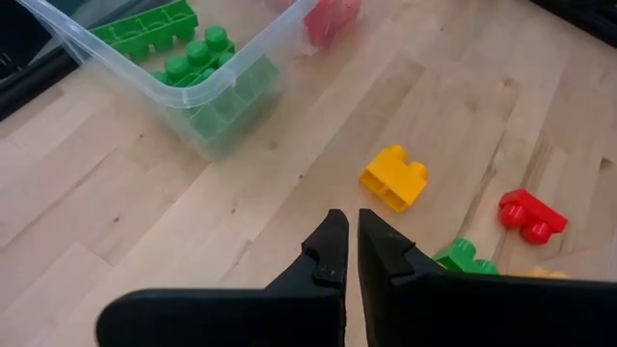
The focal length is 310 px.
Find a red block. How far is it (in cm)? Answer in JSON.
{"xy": [525, 213], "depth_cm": 36.1}
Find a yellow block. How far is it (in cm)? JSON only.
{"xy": [395, 178], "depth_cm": 34.7}
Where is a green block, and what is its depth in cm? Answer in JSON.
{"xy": [455, 256], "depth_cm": 32.0}
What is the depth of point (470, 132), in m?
0.43
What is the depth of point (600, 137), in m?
0.47
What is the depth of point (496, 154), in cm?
42.1
